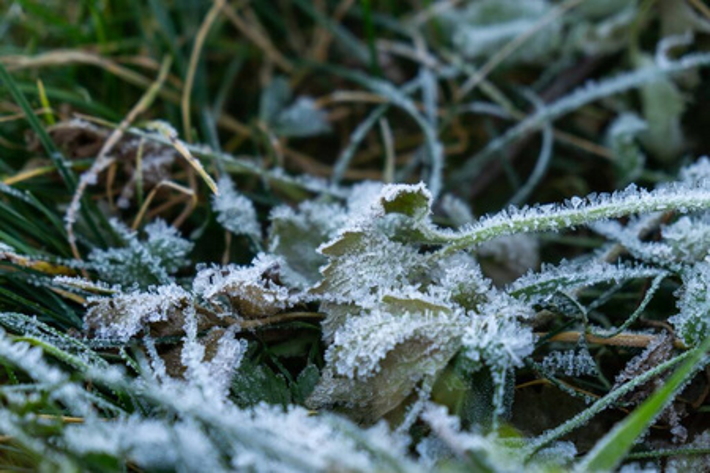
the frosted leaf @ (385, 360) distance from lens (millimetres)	189
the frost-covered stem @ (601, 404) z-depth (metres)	0.189
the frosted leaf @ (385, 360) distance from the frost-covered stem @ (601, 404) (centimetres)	4.1
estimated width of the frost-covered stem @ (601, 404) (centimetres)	0.2
